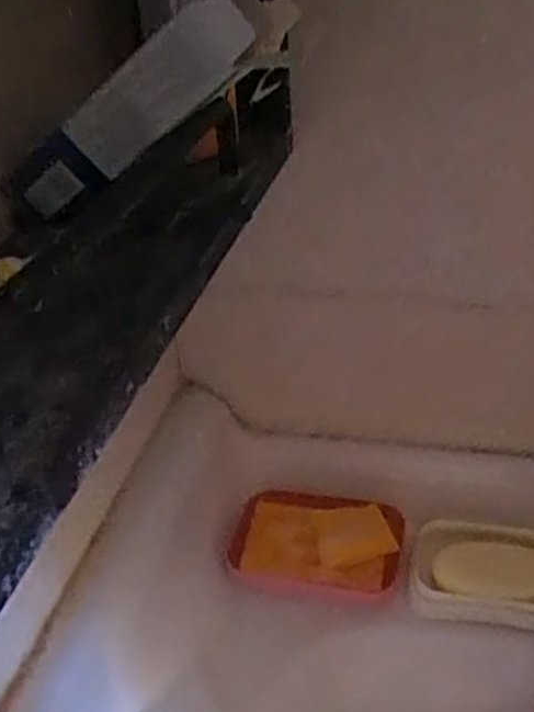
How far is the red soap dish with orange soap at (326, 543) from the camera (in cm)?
58.3
